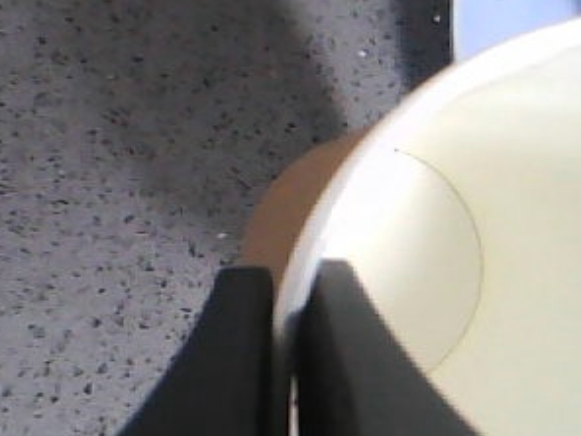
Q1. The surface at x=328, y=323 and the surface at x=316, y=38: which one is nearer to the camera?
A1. the surface at x=328, y=323

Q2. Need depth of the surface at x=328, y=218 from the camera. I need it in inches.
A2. 4.2 inches

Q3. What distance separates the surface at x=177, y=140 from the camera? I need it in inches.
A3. 11.3 inches

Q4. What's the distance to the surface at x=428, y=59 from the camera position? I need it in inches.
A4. 12.1 inches

